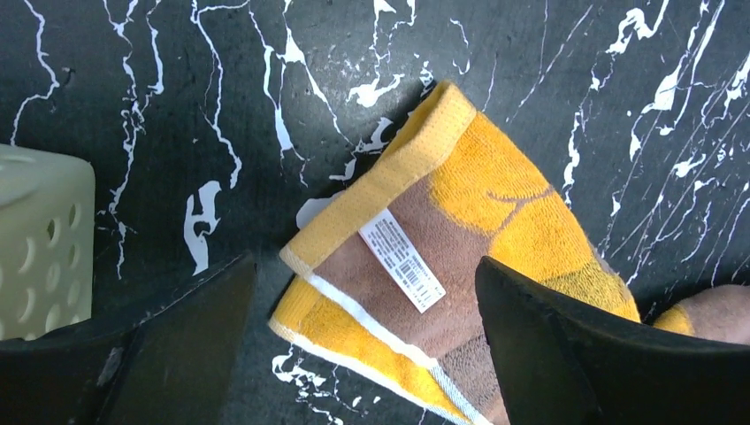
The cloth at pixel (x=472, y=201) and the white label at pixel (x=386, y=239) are 4.2 centimetres apart.
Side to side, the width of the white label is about 1.6 centimetres.
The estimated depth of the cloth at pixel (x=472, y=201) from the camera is 16.7 centimetres.
